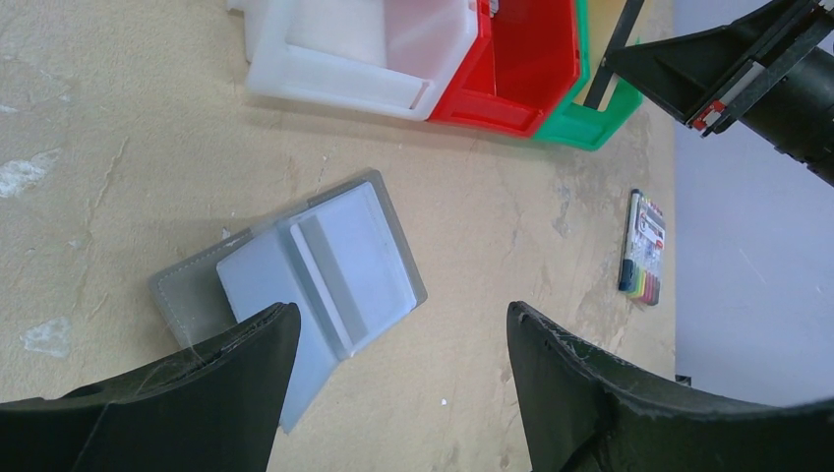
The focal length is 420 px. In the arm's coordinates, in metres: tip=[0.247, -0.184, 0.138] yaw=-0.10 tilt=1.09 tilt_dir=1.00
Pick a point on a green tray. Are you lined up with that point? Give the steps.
Green tray: at (580, 127)
Spot straight below the gripper: (263, 296)
Error right in the picture ≈ 0.278 m
Error up in the picture ≈ 0.154 m
Picture right, in the arm's axes = (cos(yaw), sin(yaw)) = (cos(-0.10), sin(-0.10)) = (0.995, -0.100)
Picture up, in the arm's axes = (-sin(yaw), cos(yaw)) = (0.100, 0.995)
Move = error right × picture right + error up × picture up = 0.278 × (0.995, -0.100) + 0.154 × (0.100, 0.995) = (0.292, 0.125) m
Target = tip + move = (0.247, -0.184) + (0.292, 0.125) = (0.539, -0.059) m
Distance to move = √(0.292² + 0.125²) = 0.318 m
Lined up (within 0.02 m)? 0.318 ≥ 0.02, so no
